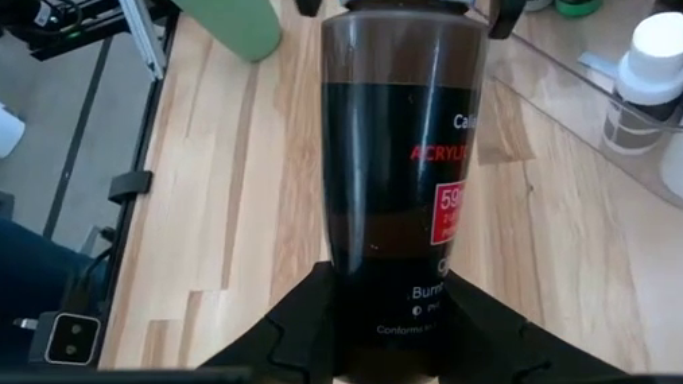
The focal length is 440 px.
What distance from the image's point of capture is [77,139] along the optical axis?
6.823 feet

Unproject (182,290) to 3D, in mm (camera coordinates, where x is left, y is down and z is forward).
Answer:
(150, 93, 408)

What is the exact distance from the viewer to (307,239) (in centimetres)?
37.5

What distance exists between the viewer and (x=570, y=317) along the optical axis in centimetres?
27.4

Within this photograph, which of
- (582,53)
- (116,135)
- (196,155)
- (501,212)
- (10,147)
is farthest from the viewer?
(10,147)

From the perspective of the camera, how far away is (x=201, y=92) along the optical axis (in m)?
0.510

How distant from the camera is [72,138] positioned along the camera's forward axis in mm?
2100

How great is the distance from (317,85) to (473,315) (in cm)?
39.0

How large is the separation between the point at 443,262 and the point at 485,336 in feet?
0.071

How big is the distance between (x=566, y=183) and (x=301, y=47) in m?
0.300

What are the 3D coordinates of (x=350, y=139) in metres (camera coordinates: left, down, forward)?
(-0.002, -0.010, 0.080)

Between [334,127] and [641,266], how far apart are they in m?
0.273

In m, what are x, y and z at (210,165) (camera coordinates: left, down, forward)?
(0.136, -0.028, 0.457)

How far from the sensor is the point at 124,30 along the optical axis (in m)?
0.635

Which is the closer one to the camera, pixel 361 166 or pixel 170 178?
pixel 361 166

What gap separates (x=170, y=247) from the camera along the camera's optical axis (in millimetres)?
435

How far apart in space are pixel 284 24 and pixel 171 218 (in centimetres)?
24.7

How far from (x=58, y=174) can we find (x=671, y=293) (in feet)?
7.654

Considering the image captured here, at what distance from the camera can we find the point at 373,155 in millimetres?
79

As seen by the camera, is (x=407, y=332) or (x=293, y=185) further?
(x=293, y=185)

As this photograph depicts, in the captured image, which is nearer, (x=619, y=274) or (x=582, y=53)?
(x=619, y=274)

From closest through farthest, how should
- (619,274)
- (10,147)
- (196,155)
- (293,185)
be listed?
(619,274) < (293,185) < (196,155) < (10,147)

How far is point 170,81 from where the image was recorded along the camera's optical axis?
541 mm
